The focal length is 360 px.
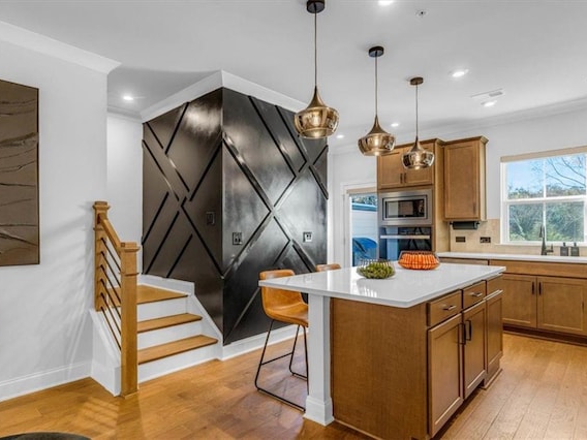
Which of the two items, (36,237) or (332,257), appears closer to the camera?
(36,237)

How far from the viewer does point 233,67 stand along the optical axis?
11.5 ft

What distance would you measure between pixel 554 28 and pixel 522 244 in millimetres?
2894

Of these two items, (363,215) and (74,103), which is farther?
(363,215)

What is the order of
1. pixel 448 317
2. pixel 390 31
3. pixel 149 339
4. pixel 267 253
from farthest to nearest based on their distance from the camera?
pixel 267 253 > pixel 149 339 > pixel 390 31 > pixel 448 317

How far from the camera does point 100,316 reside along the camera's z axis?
320cm

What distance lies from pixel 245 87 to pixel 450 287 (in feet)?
9.54

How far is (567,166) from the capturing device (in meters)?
4.49

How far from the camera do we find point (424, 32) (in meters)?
2.84

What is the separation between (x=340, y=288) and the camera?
2203mm

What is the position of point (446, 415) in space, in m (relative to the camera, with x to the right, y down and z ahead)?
(0.92, 1.17, 2.12)

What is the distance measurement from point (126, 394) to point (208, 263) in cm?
138

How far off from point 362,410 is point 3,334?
8.84 ft

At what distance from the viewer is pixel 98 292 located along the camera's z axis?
3.26m

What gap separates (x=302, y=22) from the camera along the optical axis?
2.70 m

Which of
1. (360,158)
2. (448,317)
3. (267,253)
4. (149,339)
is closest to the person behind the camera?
(448,317)

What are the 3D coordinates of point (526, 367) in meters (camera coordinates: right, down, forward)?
(2.14, 1.35, 3.24)

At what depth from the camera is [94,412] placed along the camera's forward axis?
2504 millimetres

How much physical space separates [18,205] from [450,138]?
5.39 m

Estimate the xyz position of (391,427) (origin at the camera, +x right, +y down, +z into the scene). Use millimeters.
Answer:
(560, 1185, 2033)

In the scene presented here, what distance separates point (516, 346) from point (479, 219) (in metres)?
1.70

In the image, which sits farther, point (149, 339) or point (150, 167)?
point (150, 167)

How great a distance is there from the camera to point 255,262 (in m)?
3.90
